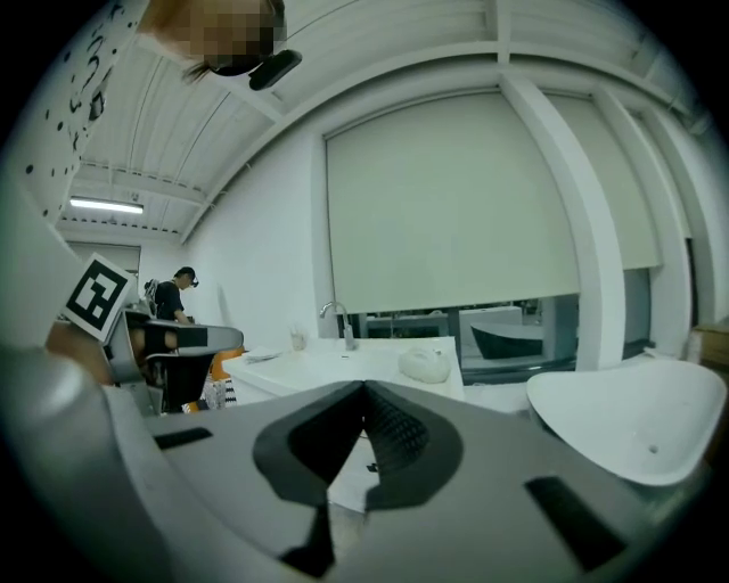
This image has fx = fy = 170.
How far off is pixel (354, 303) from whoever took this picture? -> 112.2cm
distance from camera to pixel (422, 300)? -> 94.6cm
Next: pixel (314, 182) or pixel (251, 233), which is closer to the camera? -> pixel (314, 182)
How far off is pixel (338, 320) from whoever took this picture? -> 123.9cm
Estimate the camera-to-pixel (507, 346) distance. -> 119.6cm
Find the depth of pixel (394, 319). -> 161.2cm
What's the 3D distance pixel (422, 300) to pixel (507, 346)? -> 100.9cm
